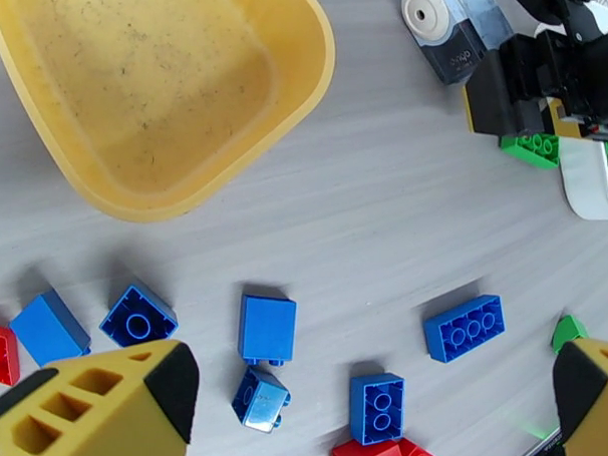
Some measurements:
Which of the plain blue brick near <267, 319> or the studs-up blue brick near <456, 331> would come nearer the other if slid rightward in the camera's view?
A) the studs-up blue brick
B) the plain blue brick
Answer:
B
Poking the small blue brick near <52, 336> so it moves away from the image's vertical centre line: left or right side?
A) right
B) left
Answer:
A
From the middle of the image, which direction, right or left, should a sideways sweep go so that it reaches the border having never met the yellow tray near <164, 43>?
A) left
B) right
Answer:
B
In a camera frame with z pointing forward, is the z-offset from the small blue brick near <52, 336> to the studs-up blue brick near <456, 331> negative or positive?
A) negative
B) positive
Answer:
B
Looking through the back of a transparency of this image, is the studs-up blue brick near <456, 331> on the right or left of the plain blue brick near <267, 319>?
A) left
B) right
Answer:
A
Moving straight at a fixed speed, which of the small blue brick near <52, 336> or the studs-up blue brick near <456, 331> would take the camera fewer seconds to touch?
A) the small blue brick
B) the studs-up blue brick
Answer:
A
